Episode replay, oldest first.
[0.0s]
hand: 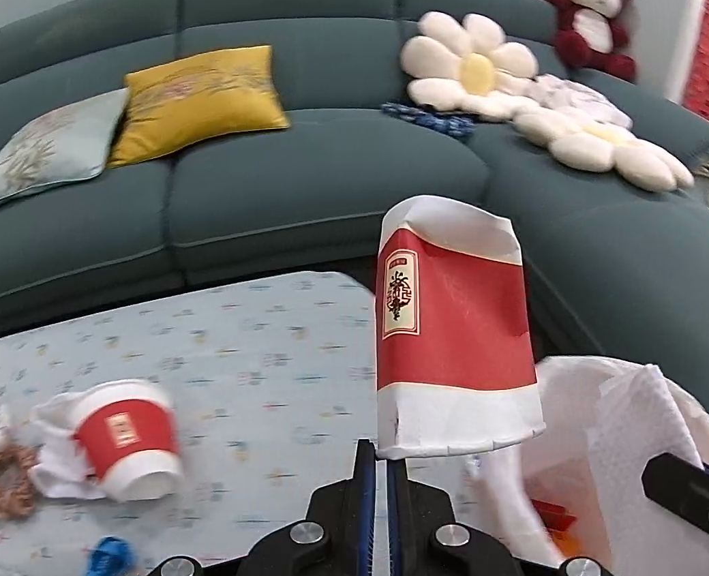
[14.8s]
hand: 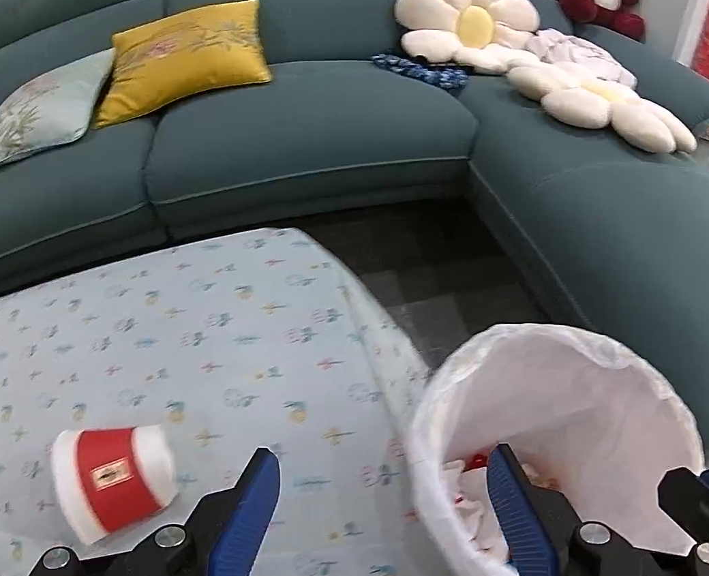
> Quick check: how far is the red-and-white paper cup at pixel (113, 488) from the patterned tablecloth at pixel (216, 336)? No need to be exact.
16 cm
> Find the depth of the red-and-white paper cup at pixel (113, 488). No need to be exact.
22 cm
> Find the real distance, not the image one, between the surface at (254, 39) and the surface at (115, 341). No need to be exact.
92 cm
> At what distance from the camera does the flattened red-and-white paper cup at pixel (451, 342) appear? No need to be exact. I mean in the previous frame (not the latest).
12 cm
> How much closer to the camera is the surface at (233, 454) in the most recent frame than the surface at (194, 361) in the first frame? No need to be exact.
8 cm
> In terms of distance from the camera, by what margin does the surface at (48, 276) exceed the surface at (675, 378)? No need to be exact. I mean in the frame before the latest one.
22 cm
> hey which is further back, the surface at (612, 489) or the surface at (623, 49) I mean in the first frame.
the surface at (623, 49)
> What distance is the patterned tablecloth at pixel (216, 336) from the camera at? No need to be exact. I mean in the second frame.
35 cm
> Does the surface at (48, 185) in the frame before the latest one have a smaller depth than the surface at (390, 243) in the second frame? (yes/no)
yes
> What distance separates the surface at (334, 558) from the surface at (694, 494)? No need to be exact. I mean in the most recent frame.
21 cm
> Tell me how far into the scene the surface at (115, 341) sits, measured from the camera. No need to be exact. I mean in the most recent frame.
35 cm
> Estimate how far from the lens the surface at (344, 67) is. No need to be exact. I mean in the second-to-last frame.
119 cm
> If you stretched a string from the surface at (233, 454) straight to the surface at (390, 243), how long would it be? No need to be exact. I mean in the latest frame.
92 cm
